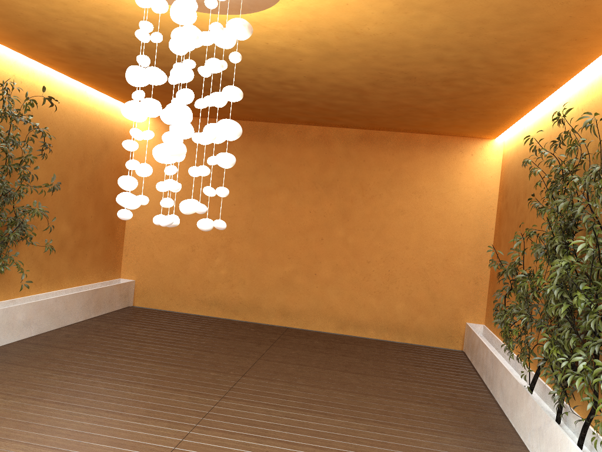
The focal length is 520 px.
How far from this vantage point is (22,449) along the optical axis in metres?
3.23

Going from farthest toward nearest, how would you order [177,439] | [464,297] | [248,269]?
1. [248,269]
2. [464,297]
3. [177,439]

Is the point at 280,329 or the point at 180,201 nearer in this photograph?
the point at 280,329

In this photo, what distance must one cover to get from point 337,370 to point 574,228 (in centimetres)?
303

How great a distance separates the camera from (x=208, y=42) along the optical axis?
3.03 metres

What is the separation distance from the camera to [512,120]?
6.05 m

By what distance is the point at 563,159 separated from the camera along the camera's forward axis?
4712 mm

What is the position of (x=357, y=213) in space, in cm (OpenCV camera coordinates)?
(83, -18, 760)

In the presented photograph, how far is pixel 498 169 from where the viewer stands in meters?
7.29

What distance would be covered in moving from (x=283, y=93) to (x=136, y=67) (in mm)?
3232

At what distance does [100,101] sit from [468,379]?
5.87 m

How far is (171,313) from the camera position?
305 inches

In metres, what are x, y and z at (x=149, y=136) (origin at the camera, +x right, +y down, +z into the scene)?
(-0.92, -0.54, 3.14)

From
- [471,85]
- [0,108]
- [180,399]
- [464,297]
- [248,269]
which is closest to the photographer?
[180,399]

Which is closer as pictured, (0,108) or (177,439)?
(177,439)

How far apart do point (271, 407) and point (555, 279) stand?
8.07ft

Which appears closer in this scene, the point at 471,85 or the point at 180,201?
the point at 471,85

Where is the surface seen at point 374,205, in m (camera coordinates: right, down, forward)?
(1.07, -0.29, 7.56)

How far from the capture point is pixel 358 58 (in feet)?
14.4

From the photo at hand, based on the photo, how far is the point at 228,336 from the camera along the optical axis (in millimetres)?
6729

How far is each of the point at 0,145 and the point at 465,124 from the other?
5.31 metres

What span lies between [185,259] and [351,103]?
143 inches

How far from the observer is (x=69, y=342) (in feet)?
18.7
